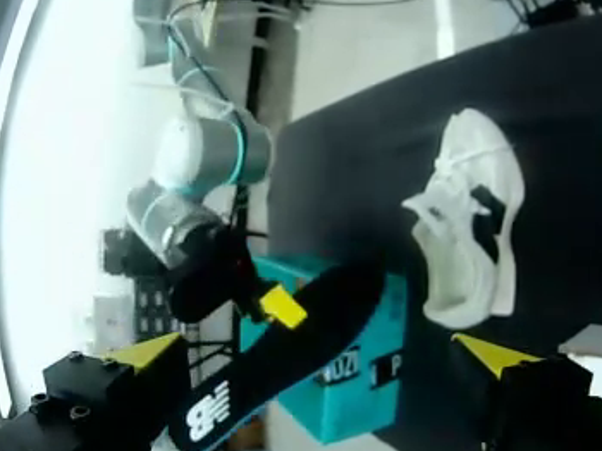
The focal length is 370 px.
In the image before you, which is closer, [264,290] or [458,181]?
[264,290]

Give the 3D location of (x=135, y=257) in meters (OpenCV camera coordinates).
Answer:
(-1.275, 0.256, 2.585)

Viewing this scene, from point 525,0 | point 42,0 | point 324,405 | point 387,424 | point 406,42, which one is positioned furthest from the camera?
point 42,0

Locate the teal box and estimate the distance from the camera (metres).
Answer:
(363,384), 0.555 metres

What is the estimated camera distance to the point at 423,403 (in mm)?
538

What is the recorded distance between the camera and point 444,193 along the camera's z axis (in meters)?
0.406

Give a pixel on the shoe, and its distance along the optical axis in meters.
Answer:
[466,221], 0.394 meters

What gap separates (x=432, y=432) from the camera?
512 mm

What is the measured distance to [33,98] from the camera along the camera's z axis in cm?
239.0

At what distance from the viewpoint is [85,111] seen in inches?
103.67

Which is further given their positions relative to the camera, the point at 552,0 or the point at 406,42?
the point at 406,42

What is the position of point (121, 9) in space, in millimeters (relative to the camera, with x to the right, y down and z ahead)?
(-1721, -1977, 2658)

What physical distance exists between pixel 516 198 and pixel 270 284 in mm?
321

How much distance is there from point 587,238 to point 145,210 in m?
0.581

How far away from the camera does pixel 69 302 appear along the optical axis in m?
2.692

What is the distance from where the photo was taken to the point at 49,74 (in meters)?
2.426

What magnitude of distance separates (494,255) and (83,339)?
11.132ft

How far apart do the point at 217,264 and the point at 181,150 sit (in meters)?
0.183

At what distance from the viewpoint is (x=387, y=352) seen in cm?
57.7
